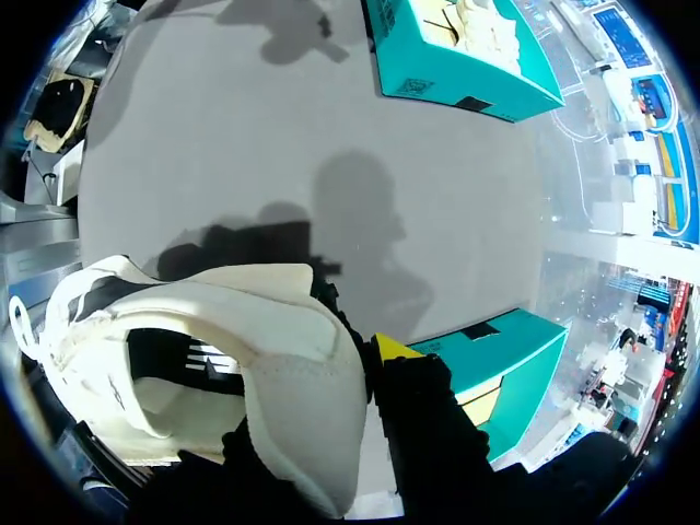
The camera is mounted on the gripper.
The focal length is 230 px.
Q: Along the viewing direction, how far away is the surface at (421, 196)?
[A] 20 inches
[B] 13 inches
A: [B] 13 inches
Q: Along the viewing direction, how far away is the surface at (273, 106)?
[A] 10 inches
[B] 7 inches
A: [A] 10 inches
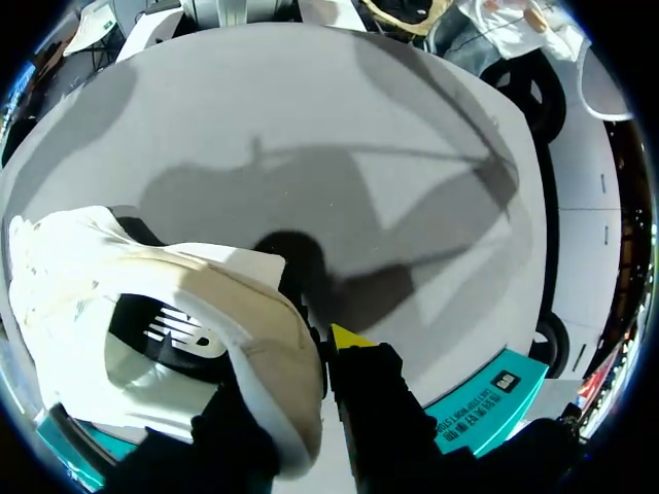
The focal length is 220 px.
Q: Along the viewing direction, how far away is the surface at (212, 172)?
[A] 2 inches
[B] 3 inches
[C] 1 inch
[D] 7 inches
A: [D] 7 inches
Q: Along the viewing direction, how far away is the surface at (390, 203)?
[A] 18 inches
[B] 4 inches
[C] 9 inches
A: [C] 9 inches
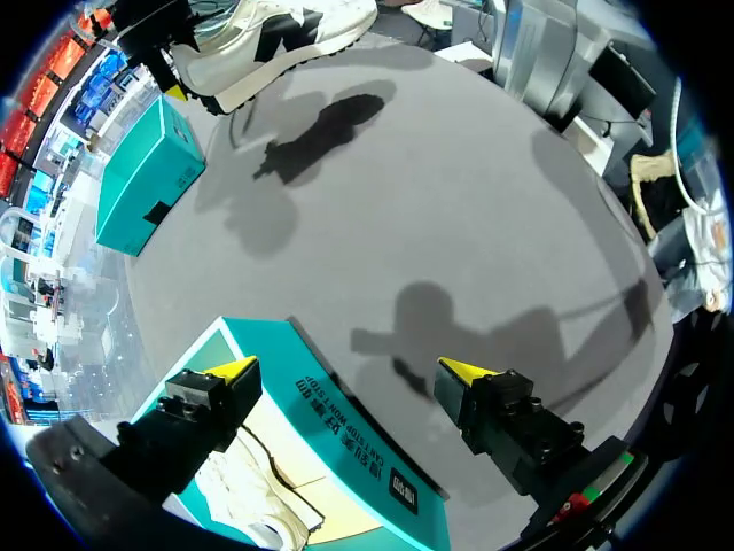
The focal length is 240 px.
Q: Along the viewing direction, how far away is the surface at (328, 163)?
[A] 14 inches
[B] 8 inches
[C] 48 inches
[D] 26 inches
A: [A] 14 inches
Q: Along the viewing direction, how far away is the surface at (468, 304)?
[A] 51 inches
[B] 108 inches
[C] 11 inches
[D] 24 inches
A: [C] 11 inches
